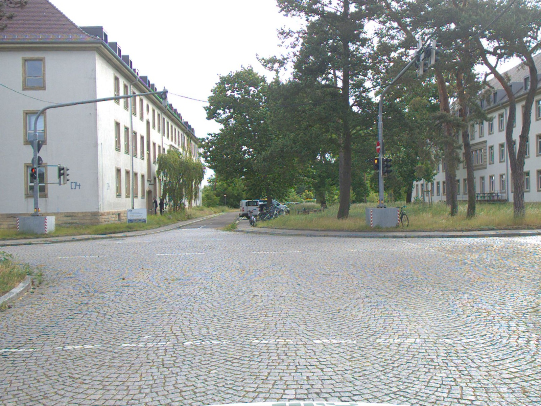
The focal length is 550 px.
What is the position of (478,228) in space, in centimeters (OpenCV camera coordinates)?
(960, 114, 2491)

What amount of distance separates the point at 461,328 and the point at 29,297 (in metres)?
7.33

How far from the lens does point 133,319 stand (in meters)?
7.41

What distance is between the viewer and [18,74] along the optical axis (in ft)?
123

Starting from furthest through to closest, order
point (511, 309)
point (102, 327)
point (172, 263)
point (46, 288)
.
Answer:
point (172, 263) → point (46, 288) → point (511, 309) → point (102, 327)

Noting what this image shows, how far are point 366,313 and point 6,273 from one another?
23.8ft

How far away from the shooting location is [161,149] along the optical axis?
203 ft

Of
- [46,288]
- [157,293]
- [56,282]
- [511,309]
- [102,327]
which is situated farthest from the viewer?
[56,282]

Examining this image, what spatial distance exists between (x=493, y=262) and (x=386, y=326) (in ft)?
25.9

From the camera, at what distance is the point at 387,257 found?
14.8 meters

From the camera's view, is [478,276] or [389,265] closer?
[478,276]

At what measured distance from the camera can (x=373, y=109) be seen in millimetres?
29413

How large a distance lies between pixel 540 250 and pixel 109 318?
1301 cm

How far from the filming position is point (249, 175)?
154 feet

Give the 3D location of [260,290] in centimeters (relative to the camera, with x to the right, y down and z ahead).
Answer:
(-17, 146, 958)

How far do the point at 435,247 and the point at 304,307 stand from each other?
34.1 feet

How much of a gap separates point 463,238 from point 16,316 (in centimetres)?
1726

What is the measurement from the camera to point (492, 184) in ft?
223

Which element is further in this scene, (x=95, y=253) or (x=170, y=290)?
(x=95, y=253)

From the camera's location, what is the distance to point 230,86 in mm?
46841

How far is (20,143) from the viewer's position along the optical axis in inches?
1484

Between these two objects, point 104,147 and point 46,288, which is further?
point 104,147

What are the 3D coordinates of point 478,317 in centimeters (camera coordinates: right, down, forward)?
(276, 144, 717)
